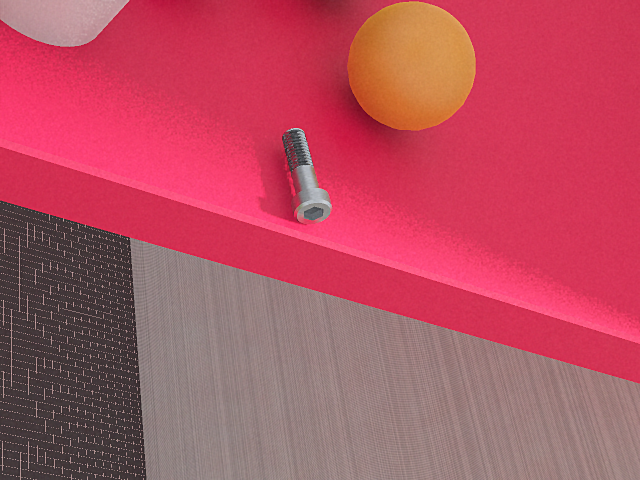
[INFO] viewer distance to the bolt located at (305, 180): 52.8 cm
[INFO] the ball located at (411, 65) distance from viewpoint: 56.6 cm
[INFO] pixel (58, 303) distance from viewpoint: 142.4 cm
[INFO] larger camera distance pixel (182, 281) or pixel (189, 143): pixel (182, 281)
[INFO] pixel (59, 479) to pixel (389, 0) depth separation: 61.1 cm
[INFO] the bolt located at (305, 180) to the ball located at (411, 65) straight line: 7.7 cm
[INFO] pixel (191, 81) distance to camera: 54.4 cm
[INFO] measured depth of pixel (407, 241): 56.3 cm
